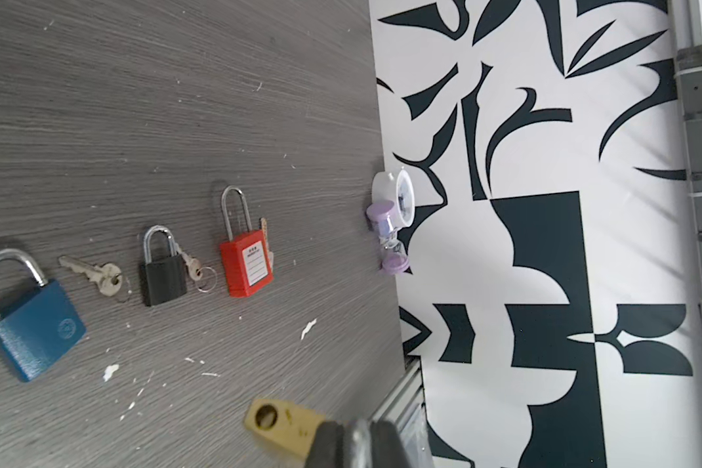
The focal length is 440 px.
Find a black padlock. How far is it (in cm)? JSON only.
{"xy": [163, 274], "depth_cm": 30.9}
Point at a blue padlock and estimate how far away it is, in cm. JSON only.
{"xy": [37, 331], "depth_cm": 23.0}
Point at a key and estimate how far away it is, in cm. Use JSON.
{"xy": [102, 274], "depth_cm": 27.9}
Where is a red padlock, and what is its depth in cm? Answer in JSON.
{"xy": [247, 257], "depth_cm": 37.4}
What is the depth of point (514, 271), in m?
0.725
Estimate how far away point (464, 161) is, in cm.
75.2
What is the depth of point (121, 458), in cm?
28.0
